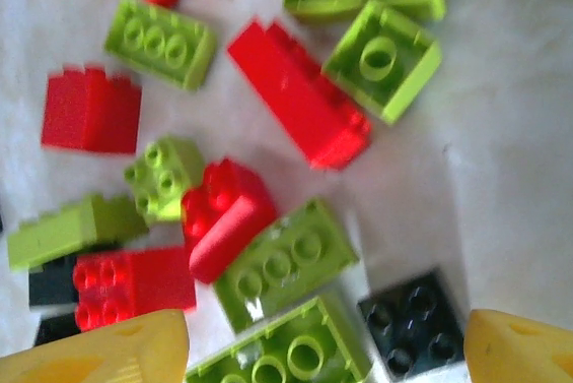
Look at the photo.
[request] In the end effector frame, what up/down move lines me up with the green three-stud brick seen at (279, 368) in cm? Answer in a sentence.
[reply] It's 4.8 cm down.
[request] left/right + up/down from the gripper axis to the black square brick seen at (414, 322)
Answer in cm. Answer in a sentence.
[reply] It's 3.1 cm right and 3.3 cm down.
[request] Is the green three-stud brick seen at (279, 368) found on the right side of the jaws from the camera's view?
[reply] No.
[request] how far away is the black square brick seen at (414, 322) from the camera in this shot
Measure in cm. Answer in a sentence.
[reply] Its depth is about 13.9 cm.
